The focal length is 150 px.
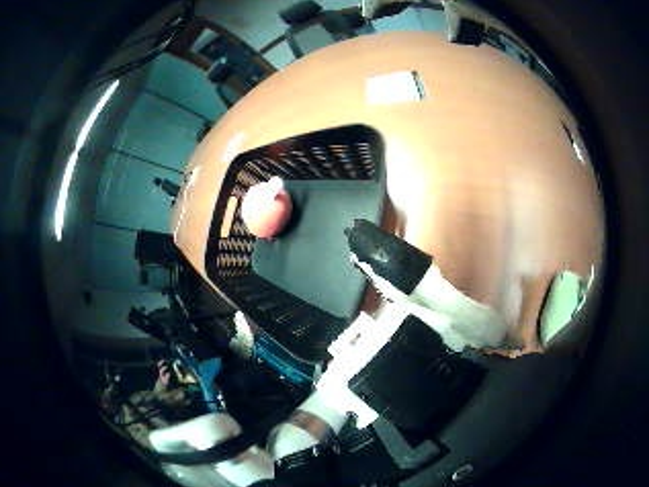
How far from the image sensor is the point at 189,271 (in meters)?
2.80

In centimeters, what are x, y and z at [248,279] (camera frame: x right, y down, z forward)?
(-18.9, 9.1, 35.5)

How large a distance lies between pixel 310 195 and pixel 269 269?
0.21m

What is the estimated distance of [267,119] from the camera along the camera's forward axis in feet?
1.73

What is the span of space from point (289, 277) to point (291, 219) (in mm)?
137

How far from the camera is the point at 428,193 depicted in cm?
22.6

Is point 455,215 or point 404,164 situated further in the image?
point 404,164

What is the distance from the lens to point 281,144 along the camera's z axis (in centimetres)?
22.8

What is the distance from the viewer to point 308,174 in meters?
0.33

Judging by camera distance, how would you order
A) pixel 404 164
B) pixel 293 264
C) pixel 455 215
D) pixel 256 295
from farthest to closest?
1. pixel 293 264
2. pixel 256 295
3. pixel 404 164
4. pixel 455 215

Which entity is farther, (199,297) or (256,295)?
(199,297)

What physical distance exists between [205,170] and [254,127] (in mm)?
634

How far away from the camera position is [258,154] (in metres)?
0.28

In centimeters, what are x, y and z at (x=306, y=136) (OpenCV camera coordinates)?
(-2.7, -15.8, 19.4)

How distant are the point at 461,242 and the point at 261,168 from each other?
1.472 ft

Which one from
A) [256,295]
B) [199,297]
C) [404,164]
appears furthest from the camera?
[199,297]

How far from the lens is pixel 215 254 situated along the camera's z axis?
1.102 ft

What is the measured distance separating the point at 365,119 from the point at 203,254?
2.908 ft

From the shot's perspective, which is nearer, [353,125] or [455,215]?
[353,125]

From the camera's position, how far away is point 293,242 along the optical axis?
0.35 m

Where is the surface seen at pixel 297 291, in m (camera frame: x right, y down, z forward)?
(-0.059, 0.108, 0.332)

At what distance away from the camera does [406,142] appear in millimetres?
248

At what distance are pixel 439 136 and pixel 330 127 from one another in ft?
0.77
